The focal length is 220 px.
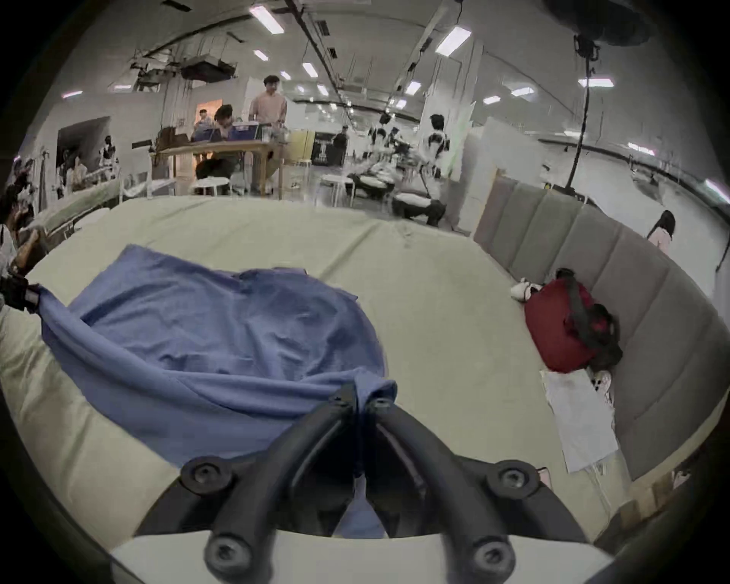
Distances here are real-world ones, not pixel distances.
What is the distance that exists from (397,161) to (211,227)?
3395 mm

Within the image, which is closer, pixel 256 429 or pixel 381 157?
pixel 256 429

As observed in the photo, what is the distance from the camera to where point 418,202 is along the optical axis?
2.58 m

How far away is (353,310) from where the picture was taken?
11.85 inches

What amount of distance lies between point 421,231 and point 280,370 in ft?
2.54

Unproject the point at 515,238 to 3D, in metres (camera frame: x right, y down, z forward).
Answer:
(0.544, -0.196, 0.647)

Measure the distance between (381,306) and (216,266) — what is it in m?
0.34

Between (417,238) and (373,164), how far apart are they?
3159 mm

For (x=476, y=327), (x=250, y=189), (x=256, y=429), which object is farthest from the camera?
(x=250, y=189)

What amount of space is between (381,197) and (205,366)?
3666mm

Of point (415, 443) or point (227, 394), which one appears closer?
point (415, 443)

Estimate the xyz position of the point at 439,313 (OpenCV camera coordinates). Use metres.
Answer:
(0.145, 0.041, 0.406)

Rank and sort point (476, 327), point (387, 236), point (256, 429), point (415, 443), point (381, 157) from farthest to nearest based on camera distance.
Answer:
point (381, 157)
point (387, 236)
point (476, 327)
point (256, 429)
point (415, 443)

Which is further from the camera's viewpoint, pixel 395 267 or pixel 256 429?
pixel 395 267

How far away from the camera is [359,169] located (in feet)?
10.71

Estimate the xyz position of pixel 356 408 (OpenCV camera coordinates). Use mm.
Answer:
(-4, 51, 87)

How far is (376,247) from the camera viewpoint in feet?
1.96

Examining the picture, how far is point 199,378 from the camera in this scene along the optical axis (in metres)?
0.17

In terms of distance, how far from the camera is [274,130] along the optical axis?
4.679 feet

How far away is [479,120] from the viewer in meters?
2.54

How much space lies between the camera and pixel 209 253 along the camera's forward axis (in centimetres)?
40.5

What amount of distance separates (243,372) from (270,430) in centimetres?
7.4

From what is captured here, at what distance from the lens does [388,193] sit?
3652mm
